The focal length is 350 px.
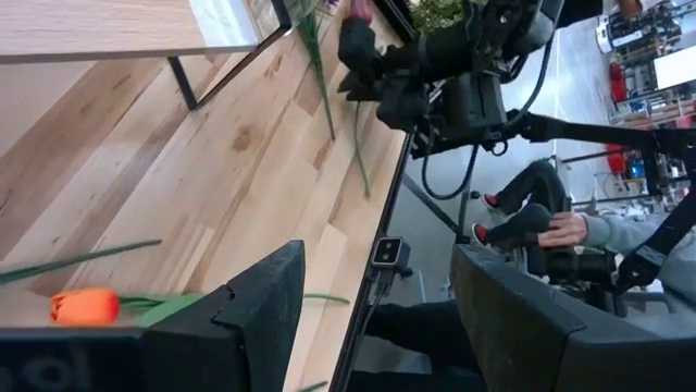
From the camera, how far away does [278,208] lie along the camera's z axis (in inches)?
17.32

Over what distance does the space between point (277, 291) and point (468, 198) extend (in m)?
2.76

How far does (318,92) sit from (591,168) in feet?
14.55

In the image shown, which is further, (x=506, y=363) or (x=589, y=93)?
(x=589, y=93)

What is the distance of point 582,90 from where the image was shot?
4.31 m

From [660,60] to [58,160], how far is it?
581.9cm

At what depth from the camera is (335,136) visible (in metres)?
0.53

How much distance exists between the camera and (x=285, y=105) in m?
0.47

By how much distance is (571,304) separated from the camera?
69mm

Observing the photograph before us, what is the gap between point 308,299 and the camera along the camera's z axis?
0.45 m

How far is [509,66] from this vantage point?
39.3 cm

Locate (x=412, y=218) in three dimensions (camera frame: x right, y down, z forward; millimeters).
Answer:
(377, 115, 2123)

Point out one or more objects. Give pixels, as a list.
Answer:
- person [566, 234]

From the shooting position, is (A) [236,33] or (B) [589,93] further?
(B) [589,93]

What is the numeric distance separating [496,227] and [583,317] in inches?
100.42

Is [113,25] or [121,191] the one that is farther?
[121,191]

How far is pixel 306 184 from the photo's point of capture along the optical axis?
1.562 feet

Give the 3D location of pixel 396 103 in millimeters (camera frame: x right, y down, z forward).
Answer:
(58, -119, 439)
